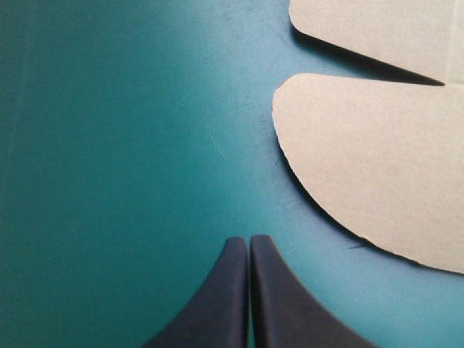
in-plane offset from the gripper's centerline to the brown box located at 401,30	Right 91mm, up 66mm
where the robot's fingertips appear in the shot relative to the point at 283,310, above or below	Above
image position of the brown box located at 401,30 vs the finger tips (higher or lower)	Higher
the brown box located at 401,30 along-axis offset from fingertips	135mm
